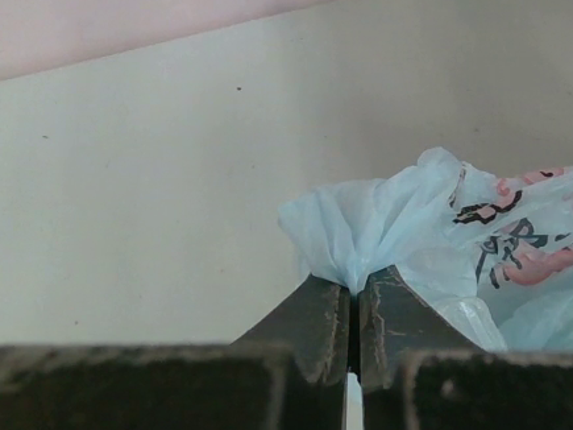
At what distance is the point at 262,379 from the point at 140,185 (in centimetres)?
55.0

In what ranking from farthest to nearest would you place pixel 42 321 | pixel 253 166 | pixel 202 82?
pixel 202 82 > pixel 253 166 > pixel 42 321

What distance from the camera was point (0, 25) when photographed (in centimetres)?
64.7

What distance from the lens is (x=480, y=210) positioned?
26.6cm

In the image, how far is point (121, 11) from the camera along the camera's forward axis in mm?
649

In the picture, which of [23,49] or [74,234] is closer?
[74,234]

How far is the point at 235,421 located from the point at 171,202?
0.525 metres

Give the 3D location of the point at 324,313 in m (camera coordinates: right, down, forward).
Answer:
(0.007, 0.016, 0.094)

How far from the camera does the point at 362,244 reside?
0.118 m

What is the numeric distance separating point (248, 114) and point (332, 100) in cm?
8.8

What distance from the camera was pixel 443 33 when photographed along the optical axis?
0.599 metres

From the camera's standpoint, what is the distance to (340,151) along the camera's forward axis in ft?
1.767

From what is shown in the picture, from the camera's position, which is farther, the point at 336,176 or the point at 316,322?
the point at 336,176

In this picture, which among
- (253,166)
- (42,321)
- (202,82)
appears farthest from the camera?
(202,82)

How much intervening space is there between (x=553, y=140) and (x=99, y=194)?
433 millimetres

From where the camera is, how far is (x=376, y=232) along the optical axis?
120 mm

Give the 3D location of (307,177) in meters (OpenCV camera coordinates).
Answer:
(0.021, -0.035, 0.530)

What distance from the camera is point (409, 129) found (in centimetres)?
53.6

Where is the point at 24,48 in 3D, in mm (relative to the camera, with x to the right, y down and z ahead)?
(-293, -190, 673)

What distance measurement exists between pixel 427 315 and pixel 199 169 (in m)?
0.487

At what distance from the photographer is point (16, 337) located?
50.4 centimetres

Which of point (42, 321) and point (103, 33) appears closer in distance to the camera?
point (42, 321)

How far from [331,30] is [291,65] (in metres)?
0.067
